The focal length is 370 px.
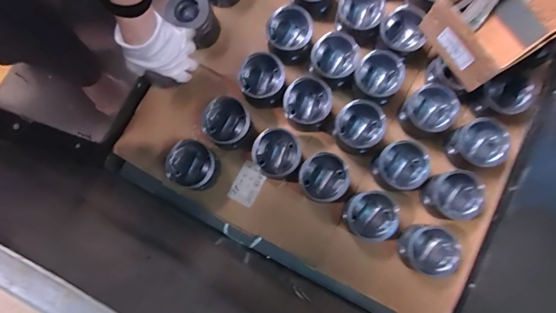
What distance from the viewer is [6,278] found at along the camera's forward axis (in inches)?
9.19

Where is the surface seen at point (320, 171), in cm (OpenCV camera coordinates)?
(7.5, 2.7, 65.6)

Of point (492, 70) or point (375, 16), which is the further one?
point (375, 16)

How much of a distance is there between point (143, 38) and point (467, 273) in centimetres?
66.3

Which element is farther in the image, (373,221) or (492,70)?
(373,221)

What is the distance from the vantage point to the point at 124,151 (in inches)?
28.29

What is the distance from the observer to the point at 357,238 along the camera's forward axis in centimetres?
68.0

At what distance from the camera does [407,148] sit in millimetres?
656

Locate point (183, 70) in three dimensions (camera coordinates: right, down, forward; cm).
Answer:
(-15.8, -14.5, 61.8)

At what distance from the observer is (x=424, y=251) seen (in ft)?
2.12

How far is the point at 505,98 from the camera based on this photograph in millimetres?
678

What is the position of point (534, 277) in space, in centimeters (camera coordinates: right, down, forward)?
(65.6, 30.9, 94.1)

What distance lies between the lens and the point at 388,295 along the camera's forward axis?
0.66m

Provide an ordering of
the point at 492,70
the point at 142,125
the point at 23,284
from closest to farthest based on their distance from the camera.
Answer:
the point at 23,284 → the point at 492,70 → the point at 142,125

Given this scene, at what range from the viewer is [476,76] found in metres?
0.60

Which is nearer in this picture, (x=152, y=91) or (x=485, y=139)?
(x=485, y=139)

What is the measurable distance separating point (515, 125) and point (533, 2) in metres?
0.21

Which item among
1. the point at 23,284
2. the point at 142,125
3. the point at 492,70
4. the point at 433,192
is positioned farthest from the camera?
the point at 142,125

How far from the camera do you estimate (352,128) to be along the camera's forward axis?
68.5 cm

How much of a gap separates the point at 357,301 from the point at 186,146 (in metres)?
0.42

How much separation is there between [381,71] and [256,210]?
34.8cm

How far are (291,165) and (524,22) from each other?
47.5 cm

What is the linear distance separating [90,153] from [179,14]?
313mm
